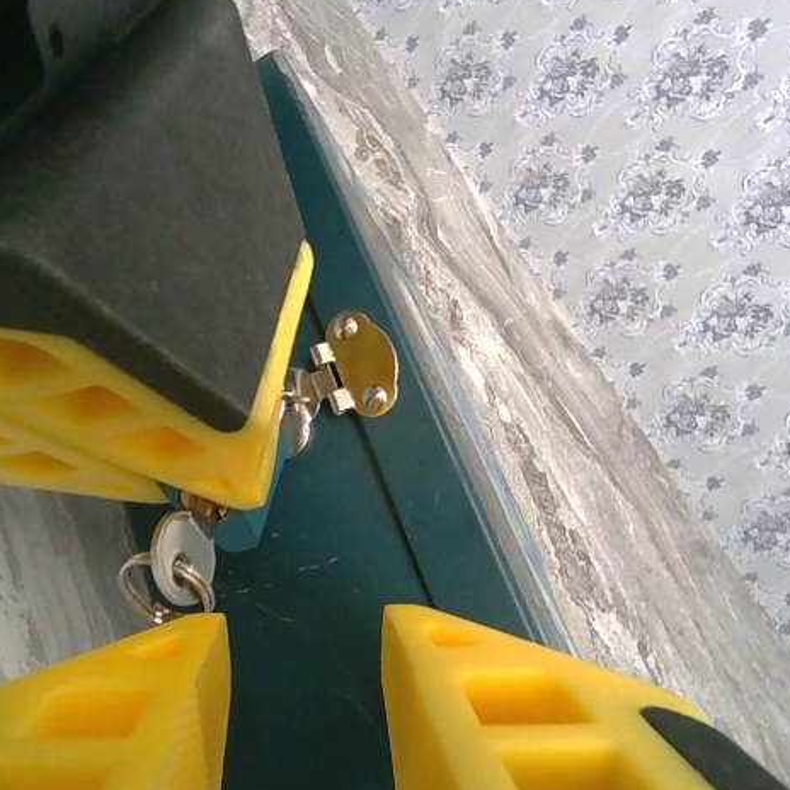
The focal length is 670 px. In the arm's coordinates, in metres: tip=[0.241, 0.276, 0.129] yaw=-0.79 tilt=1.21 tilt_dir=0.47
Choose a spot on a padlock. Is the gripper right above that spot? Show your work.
Padlock: at (247, 526)
Where the gripper would land: (22, 756)
Gap right in the image ~ -0.004 m
Gap up in the image ~ 0.020 m
Image right, in the arm's axes = (cos(yaw), sin(yaw)) = (cos(-0.79), sin(-0.79)) = (0.704, -0.710)
Image up, in the arm's axes = (-sin(yaw), cos(yaw)) = (0.710, 0.704)
Move = gap right * image right + gap up * image up = -0.004 * (0.704, -0.710) + 0.020 * (0.710, 0.704) = (0.011, 0.017) m
Goal = tip + move = (0.241, 0.276) + (0.011, 0.017) = (0.252, 0.293) m
Distance to move = sqrt(0.011**2 + 0.017**2) = 0.02025 m
Lined up (within 0.02 m)? 0.02025 >= 0.02, so no
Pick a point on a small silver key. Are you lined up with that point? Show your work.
Small silver key: at (186, 542)
Where the gripper would land: (22, 756)
Gap right in the image ~ -0.015 m (as if seen from straight overhead; perspective puts the point's pixel right of the landing spot)
Gap up in the image ~ 0.015 m
Image right, in the arm's axes = (cos(yaw), sin(yaw)) = (cos(-0.79), sin(-0.79)) = (0.704, -0.710)
Image up, in the arm's axes = (-sin(yaw), cos(yaw)) = (0.710, 0.704)
Move = gap right * image right + gap up * image up = -0.015 * (0.704, -0.710) + 0.015 * (0.710, 0.704) = (0.000, 0.021) m
Goal = tip + move = (0.241, 0.276) + (0.000, 0.021) = (0.241, 0.297) m
Distance to move = sqrt(0.000**2 + 0.021**2) = 0.021 m
Lined up (within 0.02 m)? 0.021 >= 0.02, so no
